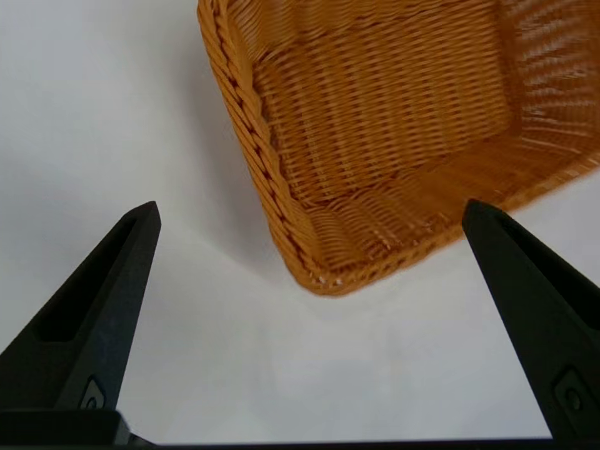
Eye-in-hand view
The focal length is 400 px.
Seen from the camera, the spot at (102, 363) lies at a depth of 3.0 in.
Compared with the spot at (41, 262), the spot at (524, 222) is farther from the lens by 5.5 in.
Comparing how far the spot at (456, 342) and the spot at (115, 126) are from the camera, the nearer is the spot at (115, 126).
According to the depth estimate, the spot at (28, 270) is 10.5 in from the camera.
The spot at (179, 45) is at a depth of 11.1 in.
